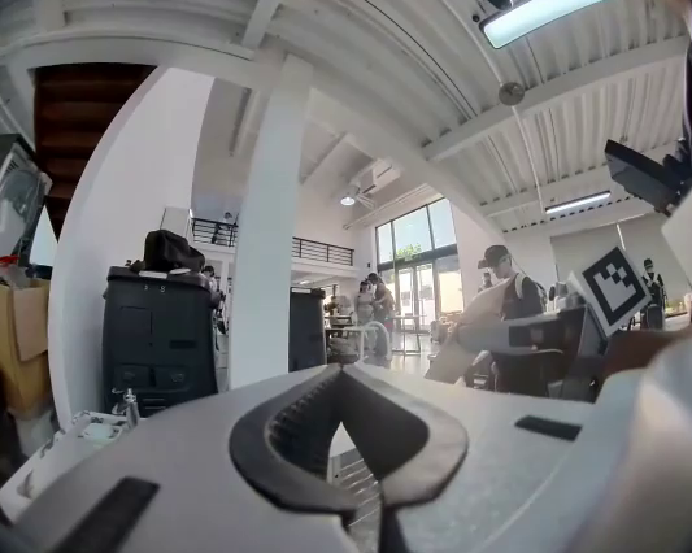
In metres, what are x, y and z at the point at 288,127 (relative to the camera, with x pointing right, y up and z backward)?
(-0.281, 0.741, -0.811)

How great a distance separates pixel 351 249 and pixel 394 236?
181.0 cm

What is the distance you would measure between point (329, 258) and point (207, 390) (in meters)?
6.672

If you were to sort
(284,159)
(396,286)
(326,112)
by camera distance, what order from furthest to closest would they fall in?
(396,286) > (326,112) > (284,159)

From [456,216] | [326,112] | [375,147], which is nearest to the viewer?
[326,112]

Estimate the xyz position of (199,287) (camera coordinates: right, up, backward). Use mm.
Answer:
(-695, -55, -799)

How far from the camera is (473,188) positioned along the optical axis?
8.297 feet

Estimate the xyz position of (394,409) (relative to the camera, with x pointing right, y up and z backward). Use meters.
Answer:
(0.019, -0.053, -0.068)

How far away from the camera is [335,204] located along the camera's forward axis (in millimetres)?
7254

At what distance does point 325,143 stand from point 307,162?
3.262 ft

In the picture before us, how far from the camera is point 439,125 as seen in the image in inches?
59.86

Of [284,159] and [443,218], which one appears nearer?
[284,159]

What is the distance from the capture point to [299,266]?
20.825 feet

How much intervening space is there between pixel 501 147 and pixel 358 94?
1716 millimetres

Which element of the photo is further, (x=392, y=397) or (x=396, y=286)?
(x=396, y=286)

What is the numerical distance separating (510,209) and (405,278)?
151.97 inches

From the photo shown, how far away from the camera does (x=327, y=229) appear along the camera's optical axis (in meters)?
7.186

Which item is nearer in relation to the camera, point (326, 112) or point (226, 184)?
point (326, 112)

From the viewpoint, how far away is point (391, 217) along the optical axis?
6658 millimetres

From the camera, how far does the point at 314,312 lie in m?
1.256

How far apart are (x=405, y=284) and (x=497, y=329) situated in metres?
6.300

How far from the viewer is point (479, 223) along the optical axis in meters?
3.070

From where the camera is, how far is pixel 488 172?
210.0 cm
